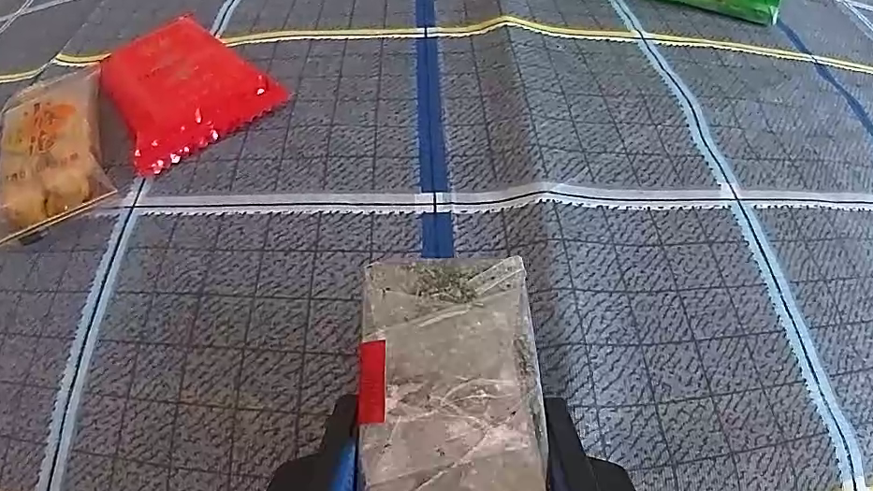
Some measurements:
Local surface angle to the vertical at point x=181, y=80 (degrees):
89 deg
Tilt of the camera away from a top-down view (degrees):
41 deg
